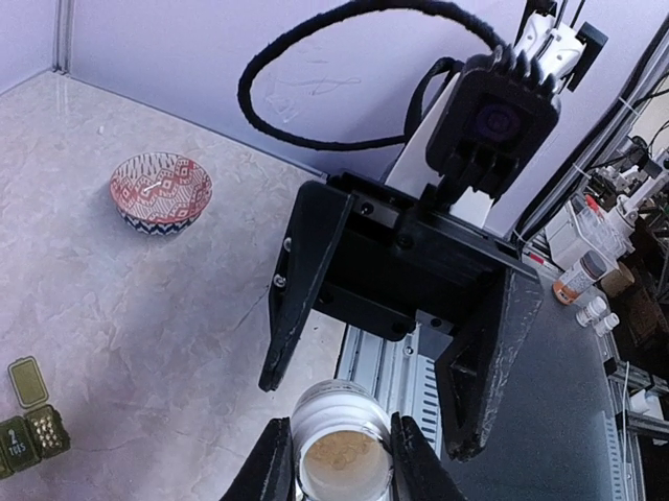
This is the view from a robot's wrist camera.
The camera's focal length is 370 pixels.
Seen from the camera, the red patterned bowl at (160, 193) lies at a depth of 16.3 inches.
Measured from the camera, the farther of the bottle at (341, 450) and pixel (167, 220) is pixel (167, 220).
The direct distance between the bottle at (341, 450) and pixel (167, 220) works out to 12.4 inches.
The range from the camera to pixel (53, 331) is 10.6 inches.
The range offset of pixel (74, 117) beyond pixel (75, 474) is 10.3 inches.
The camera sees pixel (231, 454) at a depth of 10.7 inches.
